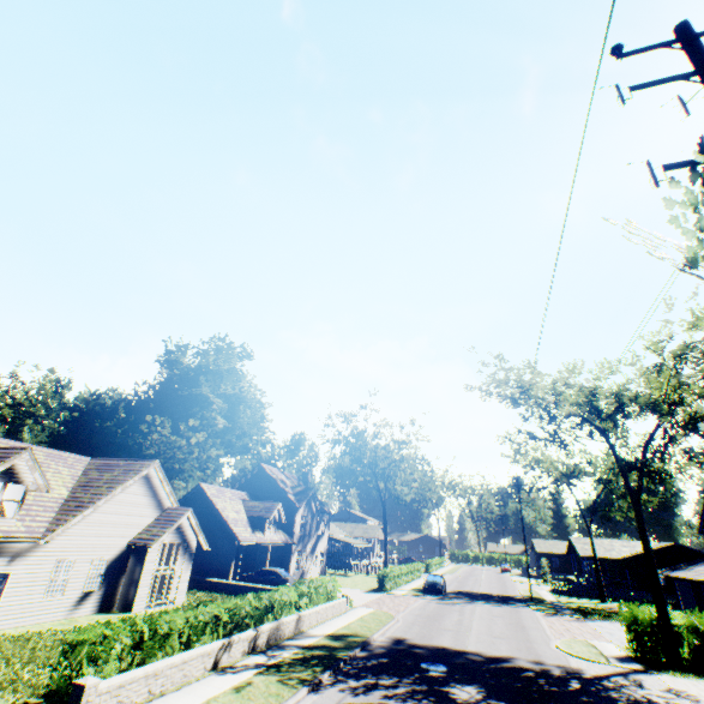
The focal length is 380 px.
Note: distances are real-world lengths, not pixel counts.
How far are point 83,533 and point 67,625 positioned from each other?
12.6 feet

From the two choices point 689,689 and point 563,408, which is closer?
point 689,689

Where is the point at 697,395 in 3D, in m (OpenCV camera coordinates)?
(18.69, 2.37, 21.37)

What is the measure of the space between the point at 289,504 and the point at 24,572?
27.7 metres

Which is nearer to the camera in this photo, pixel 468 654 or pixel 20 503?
pixel 20 503

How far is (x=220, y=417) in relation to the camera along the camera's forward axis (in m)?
65.4

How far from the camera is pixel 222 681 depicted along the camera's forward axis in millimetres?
12347

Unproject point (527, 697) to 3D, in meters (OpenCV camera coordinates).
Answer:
(6.00, 11.92, 13.64)

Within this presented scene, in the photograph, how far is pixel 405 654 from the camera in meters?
17.5

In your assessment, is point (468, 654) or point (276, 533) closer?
point (468, 654)

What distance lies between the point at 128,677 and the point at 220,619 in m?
4.84

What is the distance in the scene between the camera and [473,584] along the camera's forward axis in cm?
5080

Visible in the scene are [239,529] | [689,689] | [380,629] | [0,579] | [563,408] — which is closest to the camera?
[0,579]

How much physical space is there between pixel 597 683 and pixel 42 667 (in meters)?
20.2

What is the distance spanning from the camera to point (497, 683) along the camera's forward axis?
1482 centimetres

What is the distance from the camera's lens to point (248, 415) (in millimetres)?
78032

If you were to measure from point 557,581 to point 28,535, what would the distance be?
79954 millimetres

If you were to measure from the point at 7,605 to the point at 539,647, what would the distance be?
25376 mm

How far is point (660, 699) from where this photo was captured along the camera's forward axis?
47.7 feet

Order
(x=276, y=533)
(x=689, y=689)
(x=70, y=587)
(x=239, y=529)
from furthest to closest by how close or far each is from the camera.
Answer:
(x=276, y=533)
(x=239, y=529)
(x=70, y=587)
(x=689, y=689)

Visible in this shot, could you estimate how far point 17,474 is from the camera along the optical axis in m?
16.8

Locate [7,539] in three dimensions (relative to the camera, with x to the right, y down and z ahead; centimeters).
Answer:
(-1455, 792, 1599)

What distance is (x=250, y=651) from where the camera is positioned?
15.4m
